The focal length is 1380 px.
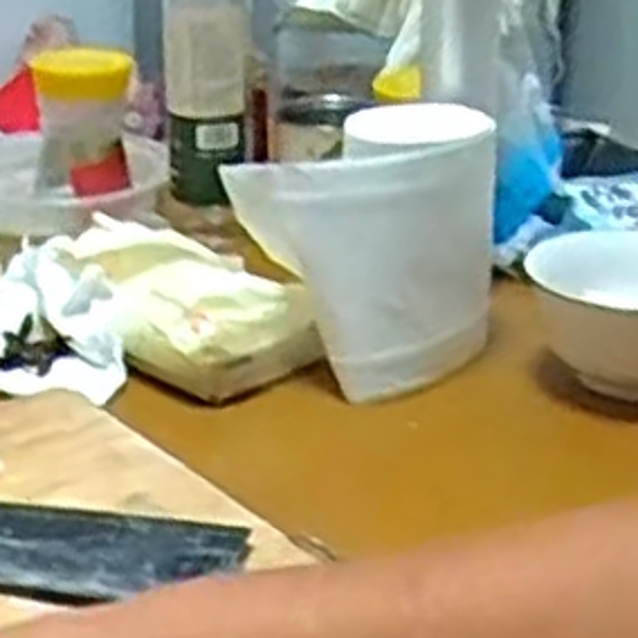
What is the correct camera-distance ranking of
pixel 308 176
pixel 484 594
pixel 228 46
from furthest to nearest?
pixel 228 46 > pixel 308 176 > pixel 484 594

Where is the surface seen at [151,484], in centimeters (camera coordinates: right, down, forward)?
(-7.6, 7.5, 62.7)

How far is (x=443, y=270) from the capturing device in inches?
29.62

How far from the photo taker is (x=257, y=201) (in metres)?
0.753

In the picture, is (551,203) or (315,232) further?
(551,203)

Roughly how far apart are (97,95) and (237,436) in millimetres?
334

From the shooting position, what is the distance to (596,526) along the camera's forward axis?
331 mm

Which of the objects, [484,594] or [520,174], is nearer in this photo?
[484,594]

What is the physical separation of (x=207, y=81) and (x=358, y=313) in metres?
0.259

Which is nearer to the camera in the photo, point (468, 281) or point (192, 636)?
point (192, 636)

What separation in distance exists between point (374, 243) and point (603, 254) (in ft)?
0.483

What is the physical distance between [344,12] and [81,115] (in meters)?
0.224

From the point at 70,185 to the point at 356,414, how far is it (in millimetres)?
341

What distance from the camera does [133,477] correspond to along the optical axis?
628mm

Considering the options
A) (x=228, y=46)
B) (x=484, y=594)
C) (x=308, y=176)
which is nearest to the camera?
(x=484, y=594)

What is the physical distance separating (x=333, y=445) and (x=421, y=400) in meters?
0.055

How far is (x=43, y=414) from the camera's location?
2.254 feet

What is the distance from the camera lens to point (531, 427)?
0.732 metres

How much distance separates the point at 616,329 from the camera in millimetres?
714

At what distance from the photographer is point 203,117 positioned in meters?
0.931

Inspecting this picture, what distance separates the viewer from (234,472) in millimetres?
766

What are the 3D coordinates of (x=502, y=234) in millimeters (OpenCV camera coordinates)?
(120, -56, 918)

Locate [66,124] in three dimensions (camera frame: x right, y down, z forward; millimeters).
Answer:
(-184, -141, 987)
